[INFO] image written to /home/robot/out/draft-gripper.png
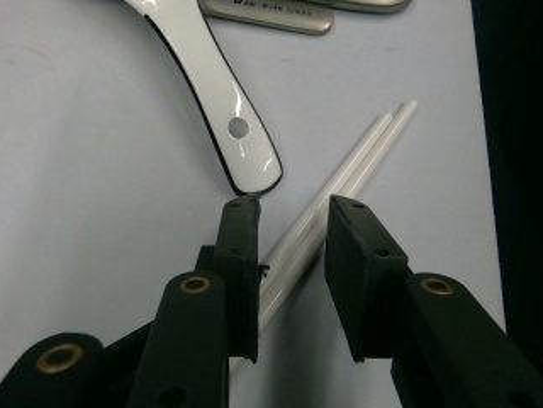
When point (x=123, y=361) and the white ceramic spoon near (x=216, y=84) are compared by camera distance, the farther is the white ceramic spoon near (x=216, y=84).
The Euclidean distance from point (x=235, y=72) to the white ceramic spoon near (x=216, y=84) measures 2 centimeters.
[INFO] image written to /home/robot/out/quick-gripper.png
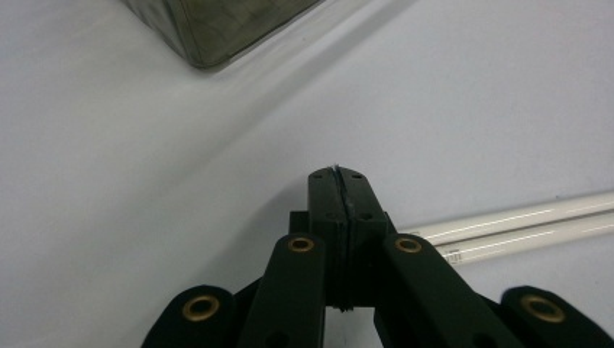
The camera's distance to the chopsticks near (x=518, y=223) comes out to 12 centimeters.
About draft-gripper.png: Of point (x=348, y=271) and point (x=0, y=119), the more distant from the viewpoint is point (x=0, y=119).
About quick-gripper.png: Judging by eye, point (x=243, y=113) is 13 centimeters from the camera.
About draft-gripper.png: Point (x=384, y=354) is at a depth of 8 centimeters.
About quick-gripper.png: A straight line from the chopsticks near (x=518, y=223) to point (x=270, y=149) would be 10 centimeters long.
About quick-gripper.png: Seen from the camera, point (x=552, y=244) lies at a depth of 11 centimeters.
